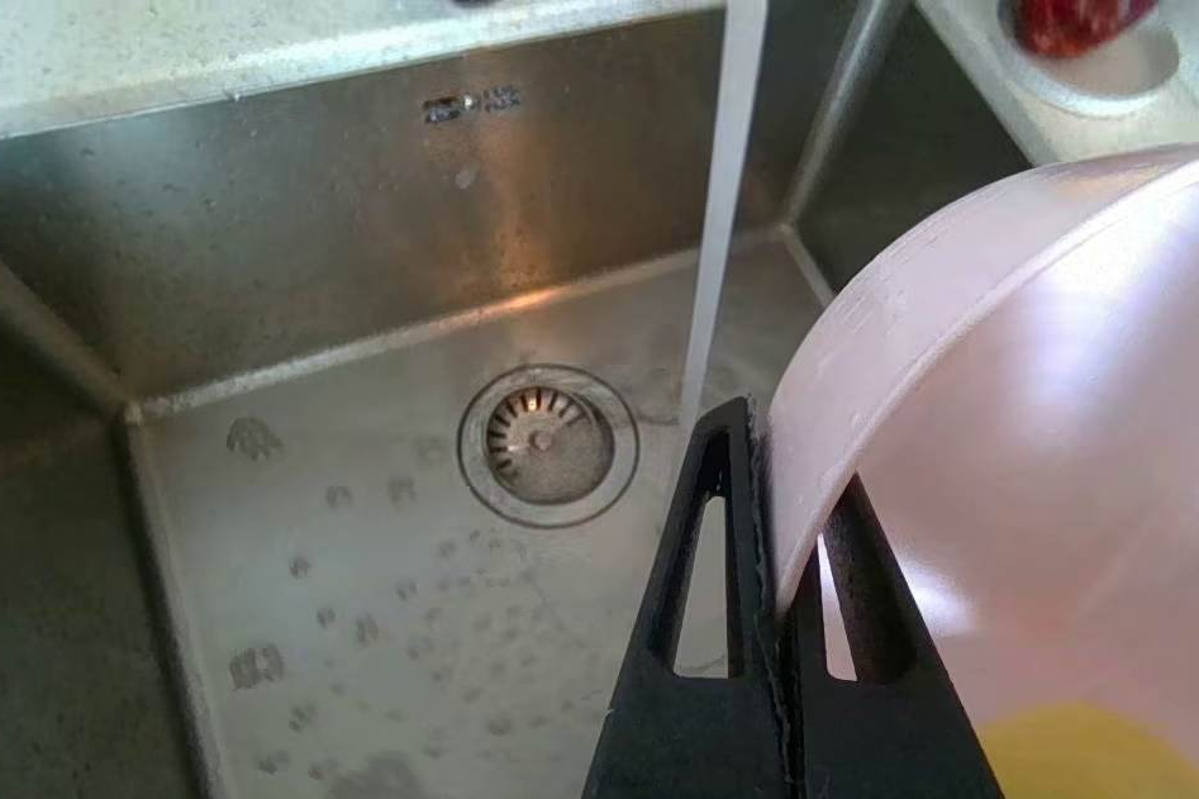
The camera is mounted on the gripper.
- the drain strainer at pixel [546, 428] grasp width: 11.4 cm
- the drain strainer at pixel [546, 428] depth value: 53.4 cm
